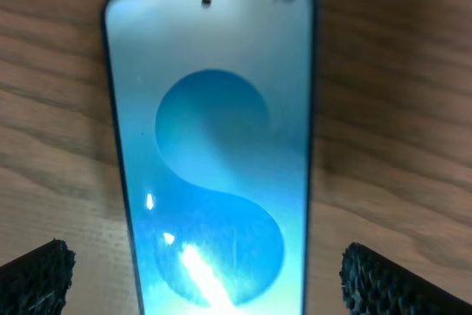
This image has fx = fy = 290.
Input: What translation of the gripper, in its own frame, lands the fingertips on the phone at (210, 58)?
Output: Right by 0.1 cm, up by 5.9 cm, forward by 3.6 cm.
